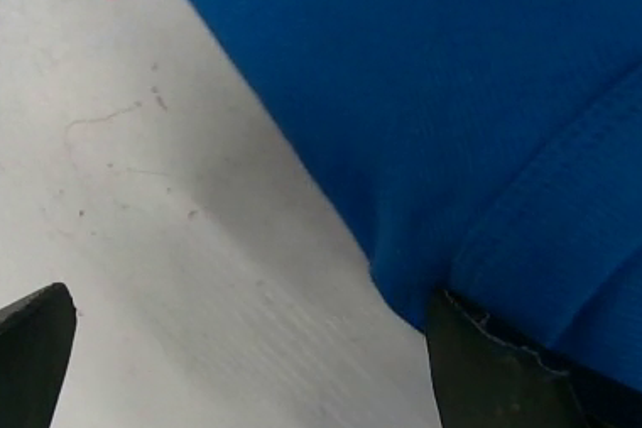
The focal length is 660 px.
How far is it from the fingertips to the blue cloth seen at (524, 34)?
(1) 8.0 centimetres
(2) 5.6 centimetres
1
